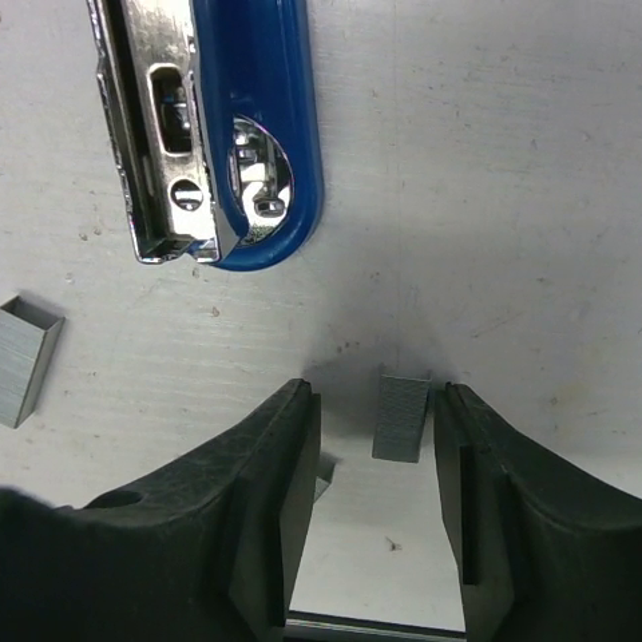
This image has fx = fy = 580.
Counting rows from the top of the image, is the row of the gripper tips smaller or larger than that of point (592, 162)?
larger
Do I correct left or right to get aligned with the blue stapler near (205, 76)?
left
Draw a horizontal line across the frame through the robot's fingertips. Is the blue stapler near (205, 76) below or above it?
above
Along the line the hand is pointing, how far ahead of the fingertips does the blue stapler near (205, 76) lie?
approx. 9 mm
